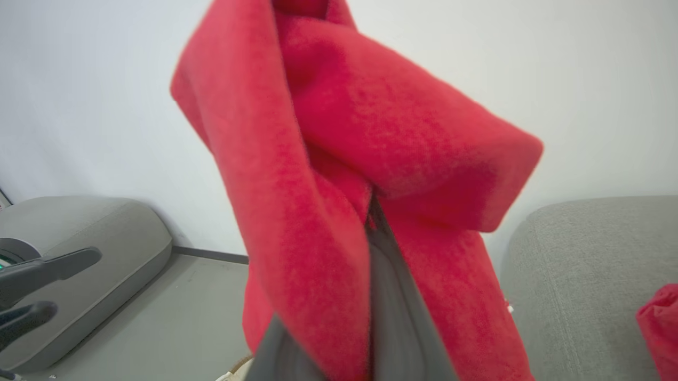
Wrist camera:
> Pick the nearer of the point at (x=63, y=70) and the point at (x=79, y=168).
The point at (x=63, y=70).
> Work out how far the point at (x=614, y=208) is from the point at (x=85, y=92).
Approx. 50.5in.
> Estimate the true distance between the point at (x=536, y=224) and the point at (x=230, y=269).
Approx. 38.2in.
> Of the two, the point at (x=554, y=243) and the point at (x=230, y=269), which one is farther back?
The point at (x=230, y=269).
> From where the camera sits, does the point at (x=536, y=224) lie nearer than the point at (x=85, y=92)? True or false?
True.
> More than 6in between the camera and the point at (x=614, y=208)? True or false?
True.
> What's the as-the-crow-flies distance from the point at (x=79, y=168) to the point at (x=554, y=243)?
Approx. 60.4in.
